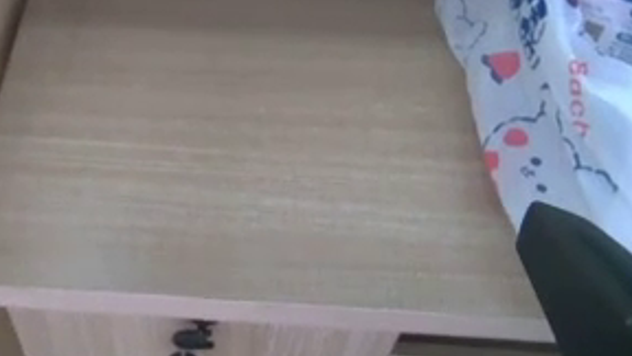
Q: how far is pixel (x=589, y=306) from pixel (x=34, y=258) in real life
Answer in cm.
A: 39.3 centimetres
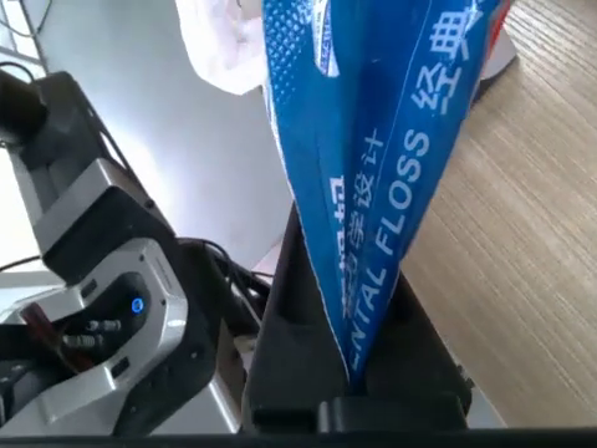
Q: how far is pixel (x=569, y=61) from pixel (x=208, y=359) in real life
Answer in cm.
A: 38.4 centimetres
